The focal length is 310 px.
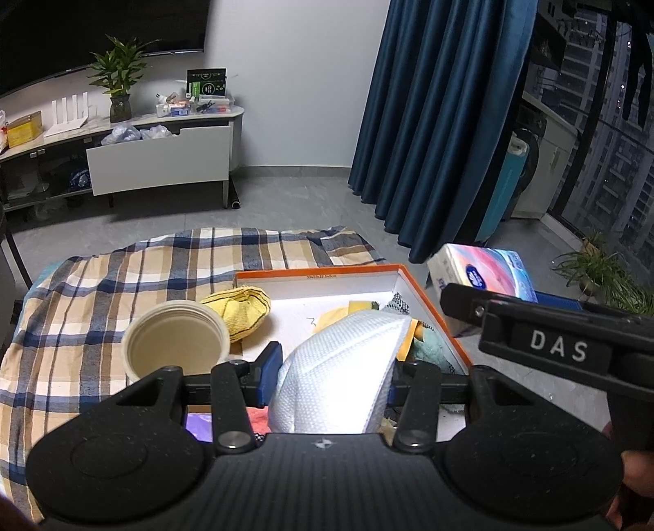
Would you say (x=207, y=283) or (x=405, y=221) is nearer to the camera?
(x=207, y=283)

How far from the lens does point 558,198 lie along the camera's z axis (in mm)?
2008

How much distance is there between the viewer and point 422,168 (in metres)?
1.13

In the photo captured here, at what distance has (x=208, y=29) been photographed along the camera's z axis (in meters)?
1.02

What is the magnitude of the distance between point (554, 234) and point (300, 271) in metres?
2.58

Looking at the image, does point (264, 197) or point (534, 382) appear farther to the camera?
point (264, 197)

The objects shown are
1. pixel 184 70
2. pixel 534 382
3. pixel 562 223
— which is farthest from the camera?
pixel 562 223

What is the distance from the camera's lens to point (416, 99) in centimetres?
111.1

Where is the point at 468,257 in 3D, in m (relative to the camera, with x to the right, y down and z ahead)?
(0.085, -0.012, 0.167)

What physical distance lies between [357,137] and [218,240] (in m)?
1.50

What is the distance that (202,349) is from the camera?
0.25m

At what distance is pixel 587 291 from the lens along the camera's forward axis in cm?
131.8

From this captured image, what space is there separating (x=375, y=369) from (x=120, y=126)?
128.4 centimetres

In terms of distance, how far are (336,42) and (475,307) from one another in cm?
169.0

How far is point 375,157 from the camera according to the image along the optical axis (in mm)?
1454

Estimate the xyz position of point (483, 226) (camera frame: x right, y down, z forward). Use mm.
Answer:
(748, -248, 1290)

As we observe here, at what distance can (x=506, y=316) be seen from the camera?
96 millimetres

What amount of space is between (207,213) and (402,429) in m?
1.41

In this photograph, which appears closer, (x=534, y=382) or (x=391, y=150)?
(x=534, y=382)

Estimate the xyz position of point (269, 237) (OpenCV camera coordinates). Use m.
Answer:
(-0.094, -0.069, 0.508)

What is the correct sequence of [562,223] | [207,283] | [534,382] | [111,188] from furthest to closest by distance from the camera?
[562,223], [111,188], [534,382], [207,283]

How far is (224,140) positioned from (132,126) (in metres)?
0.40

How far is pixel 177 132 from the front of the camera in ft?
3.35
